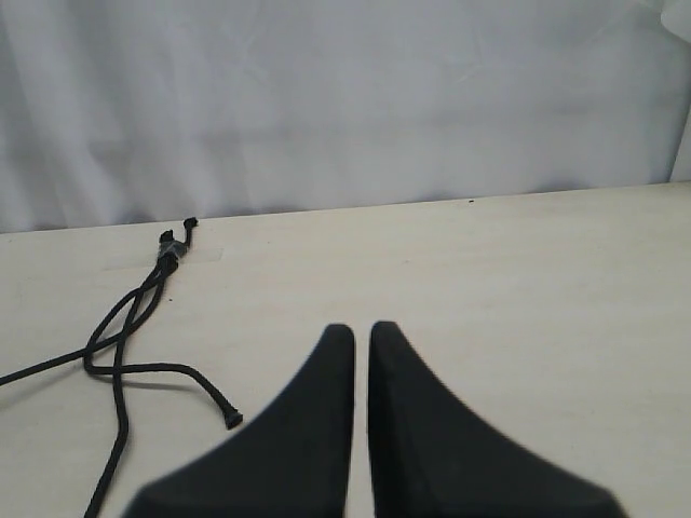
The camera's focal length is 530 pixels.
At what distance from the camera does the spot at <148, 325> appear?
52.4 cm
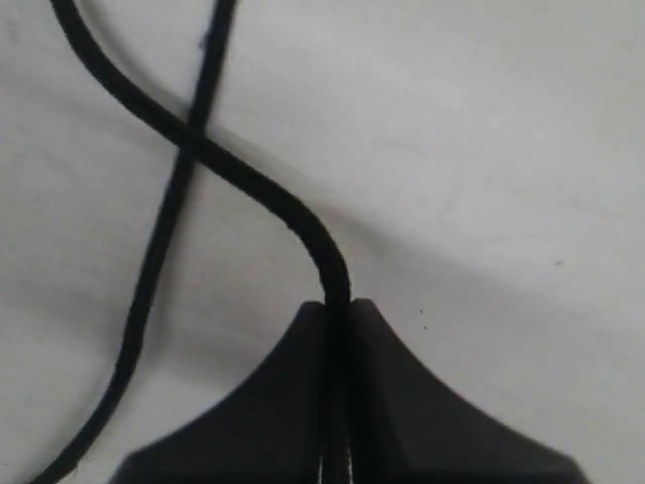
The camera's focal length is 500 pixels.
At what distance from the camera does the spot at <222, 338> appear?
18.7 cm
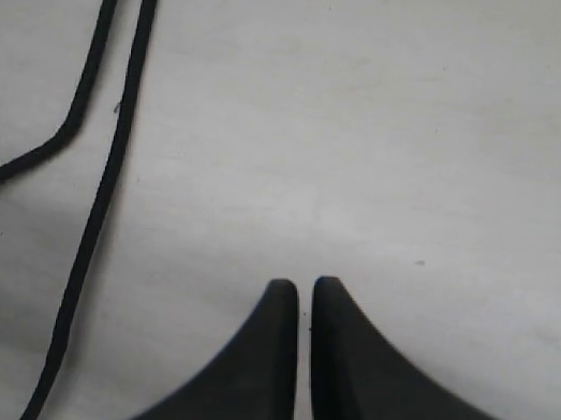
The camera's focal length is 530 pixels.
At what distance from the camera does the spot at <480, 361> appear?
23.1 cm
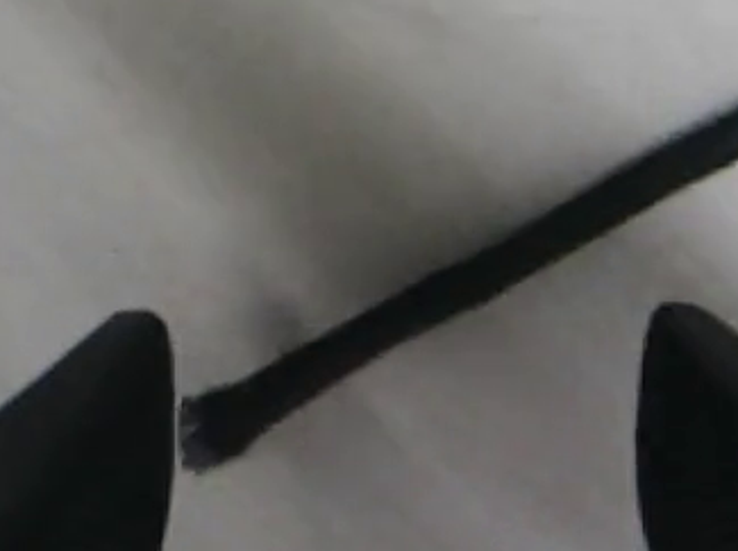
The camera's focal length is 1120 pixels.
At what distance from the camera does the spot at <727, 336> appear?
11.1 cm
